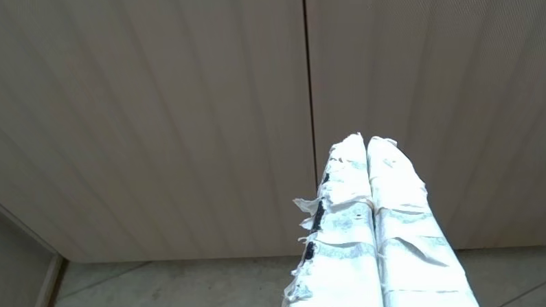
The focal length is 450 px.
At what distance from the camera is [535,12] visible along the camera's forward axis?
1.161 ft

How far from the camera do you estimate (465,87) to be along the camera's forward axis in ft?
1.40

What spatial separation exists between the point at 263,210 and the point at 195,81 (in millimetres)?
248

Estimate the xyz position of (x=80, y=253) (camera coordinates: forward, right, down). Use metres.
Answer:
(0.764, -0.311, 0.165)

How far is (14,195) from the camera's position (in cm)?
62.1

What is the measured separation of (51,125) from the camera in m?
0.50

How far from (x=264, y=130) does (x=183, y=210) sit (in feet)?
0.69

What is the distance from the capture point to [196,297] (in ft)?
2.56

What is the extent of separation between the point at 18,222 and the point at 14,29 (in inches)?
15.57

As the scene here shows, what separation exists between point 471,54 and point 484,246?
0.44 metres

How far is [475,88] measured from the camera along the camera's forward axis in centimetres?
42.6

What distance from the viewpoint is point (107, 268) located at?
0.83 metres

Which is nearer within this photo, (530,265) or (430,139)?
(430,139)

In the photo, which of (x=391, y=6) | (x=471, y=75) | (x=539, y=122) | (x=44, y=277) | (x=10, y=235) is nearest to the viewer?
(x=391, y=6)

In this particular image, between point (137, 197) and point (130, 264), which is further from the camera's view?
point (130, 264)

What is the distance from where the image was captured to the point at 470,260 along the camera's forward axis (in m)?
0.75

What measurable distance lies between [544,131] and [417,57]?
200mm

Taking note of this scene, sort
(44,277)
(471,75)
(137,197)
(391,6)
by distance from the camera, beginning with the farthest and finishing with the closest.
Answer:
(44,277) > (137,197) > (471,75) > (391,6)

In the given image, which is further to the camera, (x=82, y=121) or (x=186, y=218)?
(x=186, y=218)

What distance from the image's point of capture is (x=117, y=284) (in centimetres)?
81.2

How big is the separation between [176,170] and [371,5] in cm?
30.9

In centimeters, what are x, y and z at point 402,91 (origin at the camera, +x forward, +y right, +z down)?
(43.4, 12.9, -6.1)

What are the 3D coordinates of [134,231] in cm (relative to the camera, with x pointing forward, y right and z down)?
(68.8, -20.2, 11.6)
